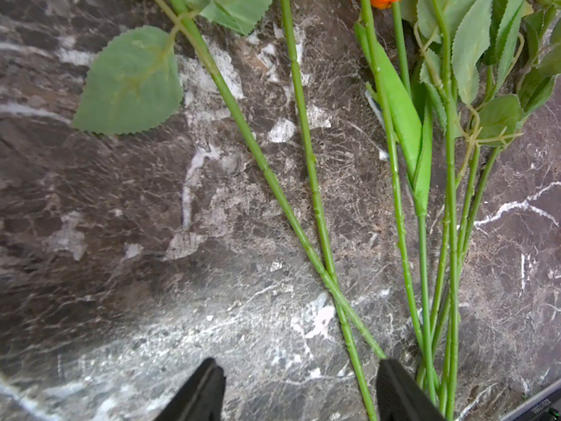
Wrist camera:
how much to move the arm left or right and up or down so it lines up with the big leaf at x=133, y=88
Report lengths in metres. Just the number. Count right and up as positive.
(-0.073, 0.077)
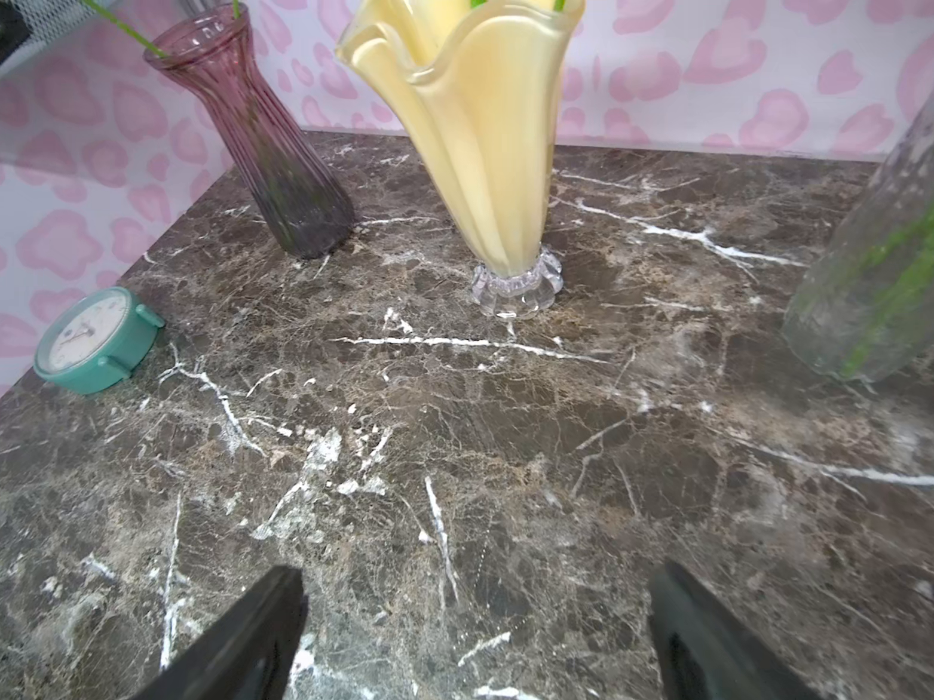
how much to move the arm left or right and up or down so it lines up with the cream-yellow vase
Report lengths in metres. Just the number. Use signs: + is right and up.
(-0.005, 0.120)
